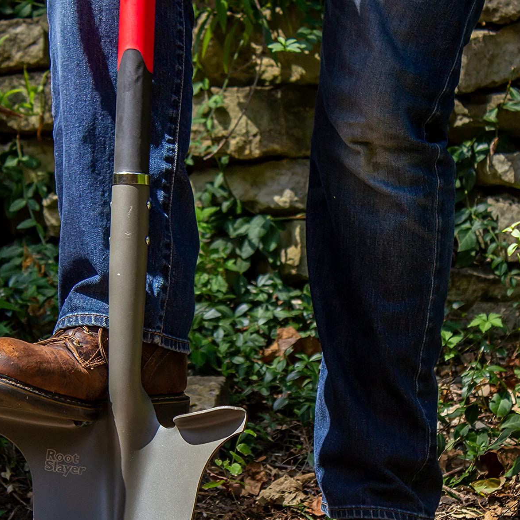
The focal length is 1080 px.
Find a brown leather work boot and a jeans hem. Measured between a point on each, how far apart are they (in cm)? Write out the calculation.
Brown leather work boot: at (68, 376), depth: about 120.4 cm
Jeans hem: at (104, 324), depth: about 125.4 cm
Offset in the image plane: about 6.8 cm
Depth offset = 125.4 - 120.4 = 5.0 cm
Straight-line distance = sqrt(offset in the image plane^2 + depth offset^2) = sqrt(6.8^2 + 5.0^2) = 8.4 cm
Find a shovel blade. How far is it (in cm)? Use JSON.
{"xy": [114, 502], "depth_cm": 122.2}
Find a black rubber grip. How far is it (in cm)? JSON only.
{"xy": [132, 115], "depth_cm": 120.5}
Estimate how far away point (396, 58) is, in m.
1.207
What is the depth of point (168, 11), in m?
1.268
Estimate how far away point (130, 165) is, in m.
1.209
